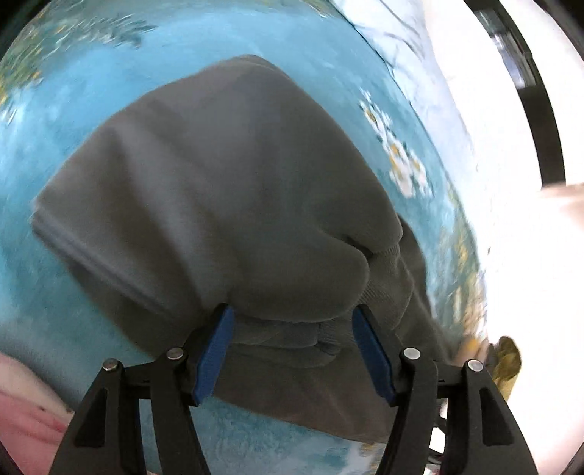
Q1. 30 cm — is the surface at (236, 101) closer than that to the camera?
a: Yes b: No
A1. a

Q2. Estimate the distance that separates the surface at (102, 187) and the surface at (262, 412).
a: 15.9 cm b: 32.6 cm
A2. a

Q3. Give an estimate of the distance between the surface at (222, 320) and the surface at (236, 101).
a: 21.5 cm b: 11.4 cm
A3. b

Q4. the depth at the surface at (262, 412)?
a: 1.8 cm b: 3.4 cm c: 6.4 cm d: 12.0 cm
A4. d

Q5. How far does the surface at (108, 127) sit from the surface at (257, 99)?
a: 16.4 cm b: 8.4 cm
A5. b

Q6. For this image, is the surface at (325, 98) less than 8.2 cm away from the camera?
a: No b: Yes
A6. a

